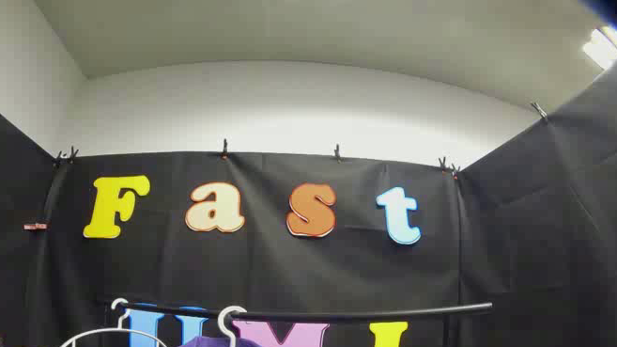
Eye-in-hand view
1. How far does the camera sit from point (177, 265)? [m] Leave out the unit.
0.903
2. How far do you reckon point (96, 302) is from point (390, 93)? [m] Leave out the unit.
2.269
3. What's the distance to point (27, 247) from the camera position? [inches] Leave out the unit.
30.1
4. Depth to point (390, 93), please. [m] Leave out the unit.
2.149
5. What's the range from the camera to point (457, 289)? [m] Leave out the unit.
1.050
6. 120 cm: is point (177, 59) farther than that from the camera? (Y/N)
Y
